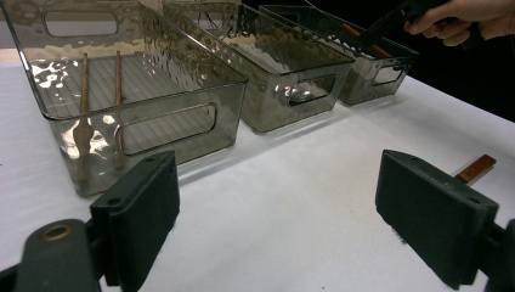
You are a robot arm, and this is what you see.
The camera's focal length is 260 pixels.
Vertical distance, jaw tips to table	4.2 inches
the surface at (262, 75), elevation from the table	2.8 inches
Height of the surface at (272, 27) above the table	2.5 inches
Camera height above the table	7.2 inches
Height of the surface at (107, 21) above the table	1.9 inches
